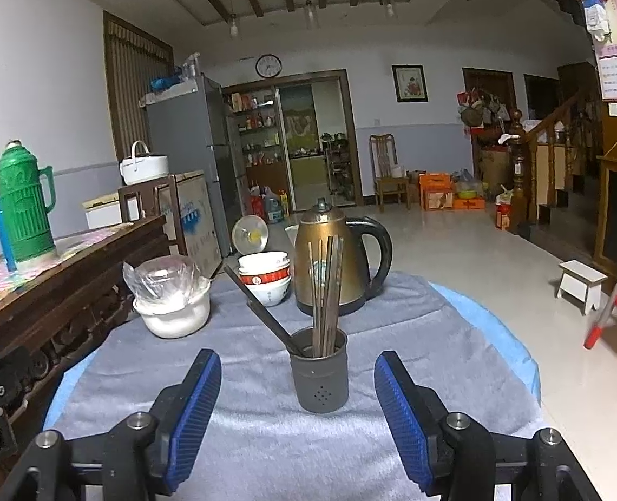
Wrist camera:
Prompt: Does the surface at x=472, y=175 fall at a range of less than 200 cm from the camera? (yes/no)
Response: No

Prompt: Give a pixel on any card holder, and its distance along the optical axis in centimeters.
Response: Not in view

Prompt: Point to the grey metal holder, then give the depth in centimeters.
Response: x=320, y=369, 40 cm

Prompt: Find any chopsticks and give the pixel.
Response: x=326, y=295

